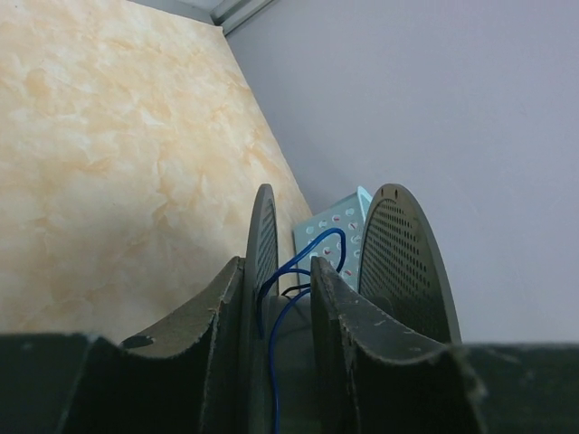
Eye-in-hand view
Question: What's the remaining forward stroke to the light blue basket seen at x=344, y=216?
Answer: approx. 16.4 cm

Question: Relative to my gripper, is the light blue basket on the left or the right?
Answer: right

